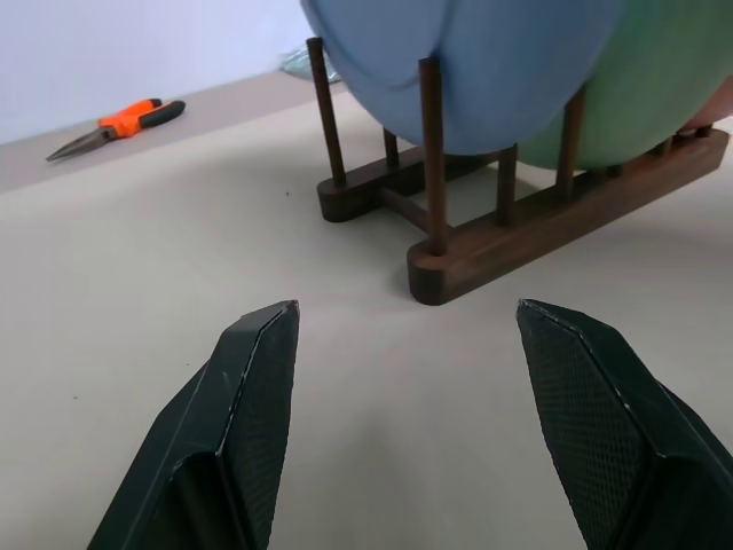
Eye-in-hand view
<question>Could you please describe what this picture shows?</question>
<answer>Two dark gripper fingers reach over a pale tabletop toward a dark wooden rack holding blue, green and pinkish plates, with orange-and-black-handled pliers lying in the background.</answer>
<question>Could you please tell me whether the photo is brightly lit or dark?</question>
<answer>Fairly brightly lit</answer>
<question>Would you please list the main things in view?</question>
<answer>Pliers, dark wooden rack, colored plates, gripper fingers, pale tabletop</answer>
<question>Figure out whether the surface at (265,471) or the wooden dish rack at (538,217) is nearer the camera. Reply in plain English.</question>
<answer>The surface at (265,471) sits closer.</answer>
